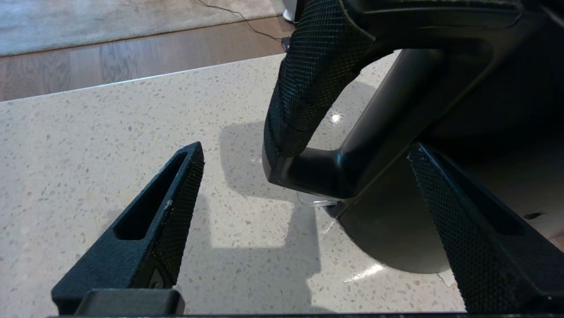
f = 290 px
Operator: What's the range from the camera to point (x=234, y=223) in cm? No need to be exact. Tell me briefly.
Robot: About 22 cm.
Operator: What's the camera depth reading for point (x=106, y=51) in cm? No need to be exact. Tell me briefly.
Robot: Depth: 144 cm.
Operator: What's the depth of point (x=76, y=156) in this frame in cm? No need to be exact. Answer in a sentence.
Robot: That's 24 cm.
